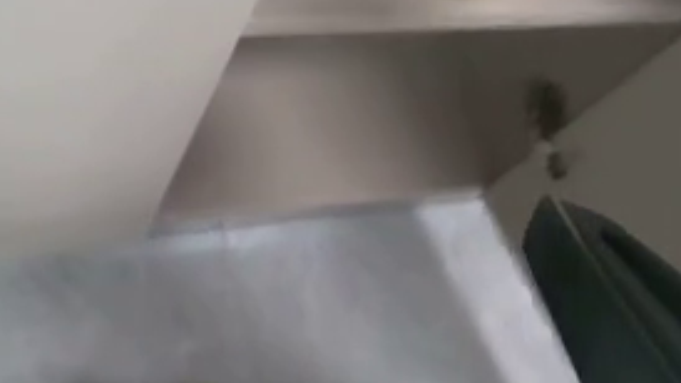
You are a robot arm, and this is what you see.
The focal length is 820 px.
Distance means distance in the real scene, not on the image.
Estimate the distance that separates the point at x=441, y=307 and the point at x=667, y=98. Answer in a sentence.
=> The distance from the point at x=441, y=307 to the point at x=667, y=98 is 34.6 cm.
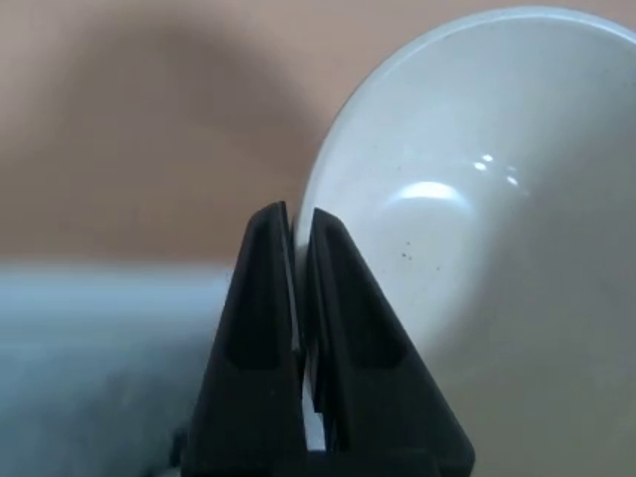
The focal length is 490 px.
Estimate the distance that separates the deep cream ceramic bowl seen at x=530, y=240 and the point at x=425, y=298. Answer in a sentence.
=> The distance from the deep cream ceramic bowl seen at x=530, y=240 to the point at x=425, y=298 is 4.6 cm.
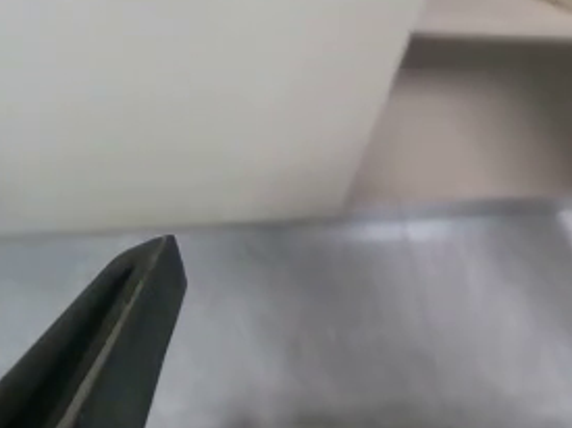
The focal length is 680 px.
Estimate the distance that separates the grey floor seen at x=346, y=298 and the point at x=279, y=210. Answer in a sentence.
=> The distance from the grey floor seen at x=346, y=298 to the point at x=279, y=210 is 16.2 cm.
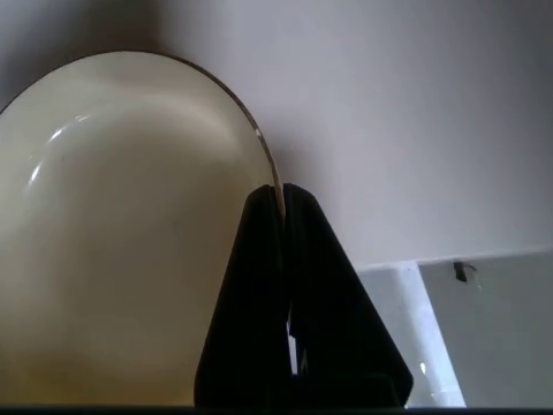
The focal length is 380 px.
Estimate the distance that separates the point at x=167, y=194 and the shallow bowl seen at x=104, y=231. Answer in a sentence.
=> The distance from the point at x=167, y=194 to the shallow bowl seen at x=104, y=231 is 3.7 cm.
